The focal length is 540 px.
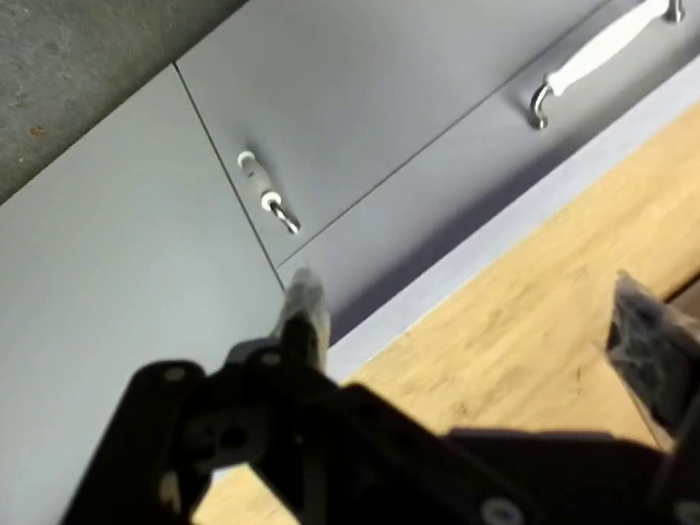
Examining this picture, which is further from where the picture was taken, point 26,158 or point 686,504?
point 26,158

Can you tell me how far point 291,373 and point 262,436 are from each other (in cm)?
1.7

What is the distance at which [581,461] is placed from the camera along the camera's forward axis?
0.089 metres

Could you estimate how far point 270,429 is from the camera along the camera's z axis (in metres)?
0.114

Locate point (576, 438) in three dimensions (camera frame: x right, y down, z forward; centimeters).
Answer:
(4.0, 3.1, 9.7)

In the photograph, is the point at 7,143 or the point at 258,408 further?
the point at 7,143

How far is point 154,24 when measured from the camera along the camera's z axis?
93.7 centimetres

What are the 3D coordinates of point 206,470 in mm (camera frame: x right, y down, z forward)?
(-30, 43, 113)

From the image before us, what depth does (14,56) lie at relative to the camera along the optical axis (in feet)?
2.917

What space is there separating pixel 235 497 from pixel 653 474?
1.162ft

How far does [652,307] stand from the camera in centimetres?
14.5

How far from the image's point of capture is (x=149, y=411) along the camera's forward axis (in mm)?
96

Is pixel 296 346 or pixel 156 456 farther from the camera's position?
pixel 296 346

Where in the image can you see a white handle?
[606, 44]

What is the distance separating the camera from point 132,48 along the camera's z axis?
94.5 cm

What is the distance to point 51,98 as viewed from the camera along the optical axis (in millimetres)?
941

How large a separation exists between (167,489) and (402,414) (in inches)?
1.51
